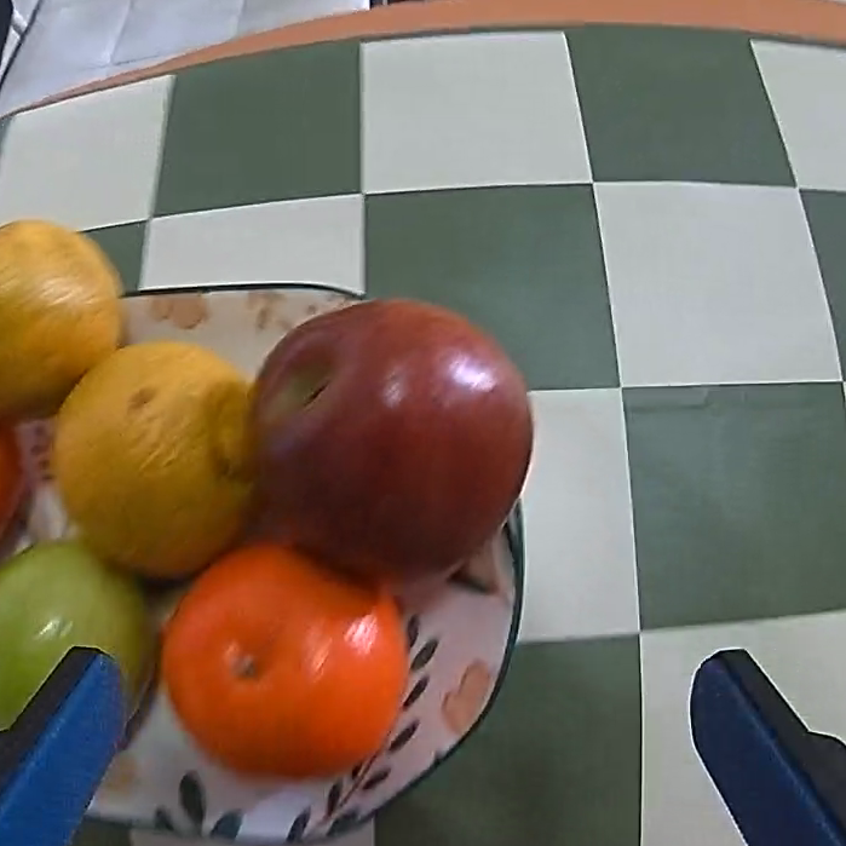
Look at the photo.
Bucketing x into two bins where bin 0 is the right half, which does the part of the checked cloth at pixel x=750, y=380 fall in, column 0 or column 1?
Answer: column 0
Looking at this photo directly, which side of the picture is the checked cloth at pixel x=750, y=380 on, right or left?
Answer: right
